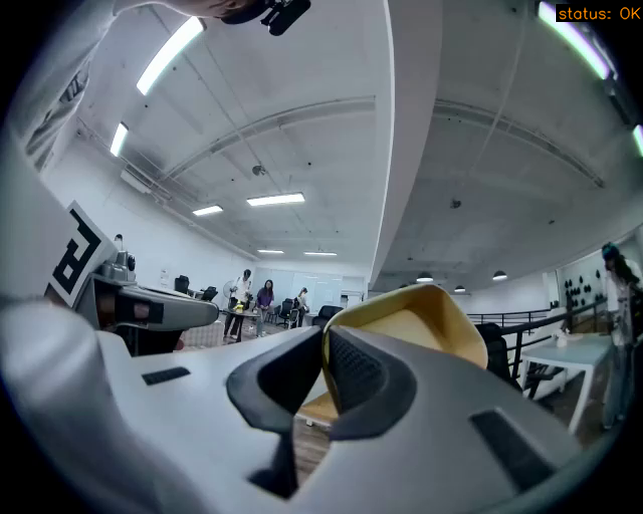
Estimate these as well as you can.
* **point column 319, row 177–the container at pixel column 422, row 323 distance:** 313 cm.
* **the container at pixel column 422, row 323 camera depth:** 15 cm.
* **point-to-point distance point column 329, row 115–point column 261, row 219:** 387 cm.
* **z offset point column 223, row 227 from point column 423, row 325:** 455 cm.
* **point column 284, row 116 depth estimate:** 163 cm.
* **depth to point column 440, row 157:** 180 cm.
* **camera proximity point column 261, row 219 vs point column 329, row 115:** Point column 329, row 115.
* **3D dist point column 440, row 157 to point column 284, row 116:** 241 cm.
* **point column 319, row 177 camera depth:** 285 cm.
